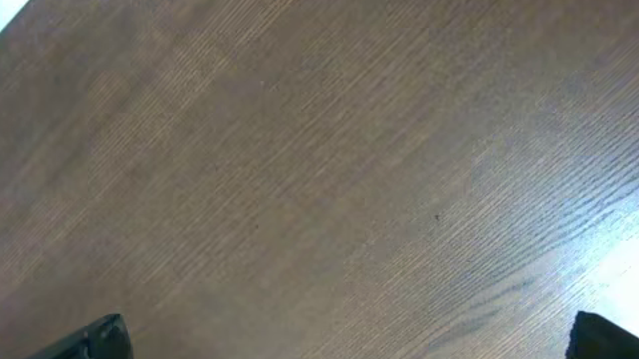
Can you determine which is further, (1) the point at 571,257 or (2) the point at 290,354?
(2) the point at 290,354

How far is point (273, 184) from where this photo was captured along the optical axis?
13.01 inches

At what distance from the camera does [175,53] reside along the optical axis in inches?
13.12

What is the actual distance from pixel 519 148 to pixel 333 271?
16.5 centimetres

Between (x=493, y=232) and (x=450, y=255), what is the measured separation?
36 mm

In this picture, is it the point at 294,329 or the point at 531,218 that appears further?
the point at 294,329

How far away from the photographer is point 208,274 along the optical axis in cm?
34.2

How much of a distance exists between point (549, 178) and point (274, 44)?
224 millimetres

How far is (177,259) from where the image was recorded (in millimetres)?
344

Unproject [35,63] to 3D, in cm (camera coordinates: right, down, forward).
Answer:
(-22.3, -9.2, 34.8)

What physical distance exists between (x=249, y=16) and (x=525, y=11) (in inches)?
7.87

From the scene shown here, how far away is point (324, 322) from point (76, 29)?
29.7 cm

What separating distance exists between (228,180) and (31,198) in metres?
0.164

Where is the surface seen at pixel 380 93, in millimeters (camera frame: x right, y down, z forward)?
(45, -63, 316)

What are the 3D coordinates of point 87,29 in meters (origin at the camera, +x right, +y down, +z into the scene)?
(-0.179, -0.116, 0.341)

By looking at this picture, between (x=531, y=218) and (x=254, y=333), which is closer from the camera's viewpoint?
(x=531, y=218)

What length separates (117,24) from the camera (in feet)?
1.107

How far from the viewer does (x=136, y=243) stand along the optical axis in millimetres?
347

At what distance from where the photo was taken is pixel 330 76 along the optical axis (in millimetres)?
320

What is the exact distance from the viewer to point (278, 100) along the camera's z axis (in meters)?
0.326

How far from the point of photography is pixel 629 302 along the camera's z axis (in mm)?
303
